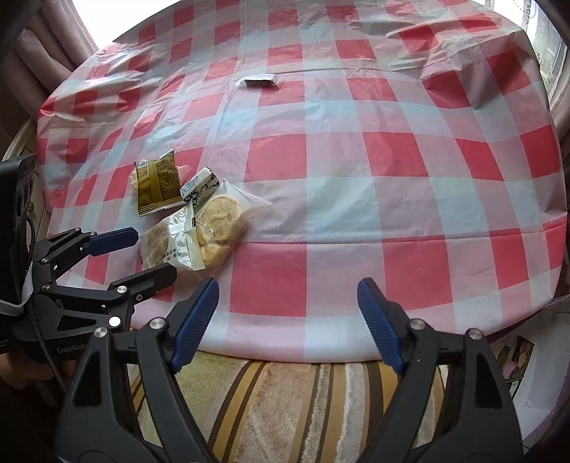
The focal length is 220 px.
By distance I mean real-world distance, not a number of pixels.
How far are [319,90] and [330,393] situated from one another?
29.2 centimetres

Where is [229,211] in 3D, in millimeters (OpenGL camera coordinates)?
(-45, 7, -164)

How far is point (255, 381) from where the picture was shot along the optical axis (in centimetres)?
10.5

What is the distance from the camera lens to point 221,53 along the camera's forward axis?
304 millimetres

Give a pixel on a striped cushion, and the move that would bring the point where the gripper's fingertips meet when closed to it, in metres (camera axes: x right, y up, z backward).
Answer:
[285, 399], offset (-0.003, -0.062, 0.037)

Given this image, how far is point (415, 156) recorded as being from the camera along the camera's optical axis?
177 mm

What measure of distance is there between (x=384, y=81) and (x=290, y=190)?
0.678 ft

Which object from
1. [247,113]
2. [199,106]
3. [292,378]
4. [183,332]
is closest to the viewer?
[183,332]

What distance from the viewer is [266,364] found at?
0.405 feet

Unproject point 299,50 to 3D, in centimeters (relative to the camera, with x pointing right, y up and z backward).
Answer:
(1.7, 27.1, -27.1)

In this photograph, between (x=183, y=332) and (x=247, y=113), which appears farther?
(x=247, y=113)

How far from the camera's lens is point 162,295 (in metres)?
0.160

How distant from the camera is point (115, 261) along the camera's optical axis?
0.605 feet

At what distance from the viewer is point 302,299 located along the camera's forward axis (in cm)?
14.5

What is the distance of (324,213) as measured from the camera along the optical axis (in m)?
0.168

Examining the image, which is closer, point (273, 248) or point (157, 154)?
point (273, 248)

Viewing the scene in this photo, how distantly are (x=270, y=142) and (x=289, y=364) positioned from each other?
0.631 feet

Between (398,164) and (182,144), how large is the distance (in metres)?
0.237
